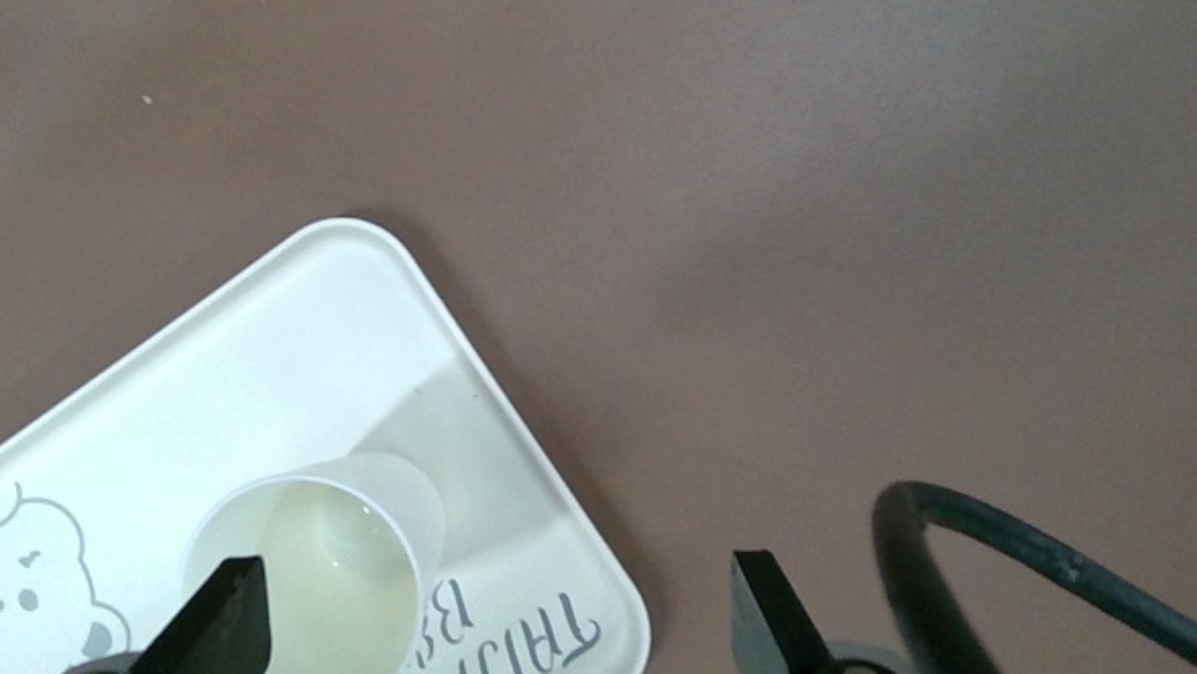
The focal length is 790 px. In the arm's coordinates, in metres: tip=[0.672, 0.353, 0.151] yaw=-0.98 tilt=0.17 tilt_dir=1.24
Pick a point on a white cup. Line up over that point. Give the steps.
White cup: at (349, 530)
Spot straight below the gripper: (560, 435)
Offset right in the image ≈ -0.086 m
Offset up in the image ≈ -0.039 m
Image right, in the arm's axes = (cos(yaw), sin(yaw)) = (cos(-0.98), sin(-0.98)) = (0.557, -0.830)
Image up, in the arm's axes = (-sin(yaw), cos(yaw)) = (0.830, 0.557)
Move = offset right × image right + offset up × image up = -0.086 × (0.557, -0.830) + (-0.039) × (0.830, 0.557) = (-0.080, 0.050) m
New position = tip + move = (0.672, 0.353) + (-0.080, 0.050) = (0.592, 0.403) m
Length of the move = √((-0.080)² + 0.050²) = 0.094 m
Lined up to begin with (within 0.02 m)? 0.094 ≥ 0.02, so no
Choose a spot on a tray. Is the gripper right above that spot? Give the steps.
Tray: at (41, 565)
Spot straight below the gripper: (560, 435)
Offset right in the image ≈ -0.220 m
Offset up in the image ≈ -0.056 m
Image right, in the arm's axes = (cos(yaw), sin(yaw)) = (cos(-0.98), sin(-0.98)) = (0.557, -0.830)
Image up, in the arm's axes = (-sin(yaw), cos(yaw)) = (0.830, 0.557)
Move = offset right × image right + offset up × image up = -0.220 × (0.557, -0.830) + (-0.056) × (0.830, 0.557) = (-0.169, 0.151) m
New position = tip + move = (0.672, 0.353) + (-0.169, 0.151) = (0.503, 0.504) m
Length of the move = √((-0.169)² + 0.151²) = 0.227 m
Lined up (within 0.02 m)? 0.227 ≥ 0.02, so no
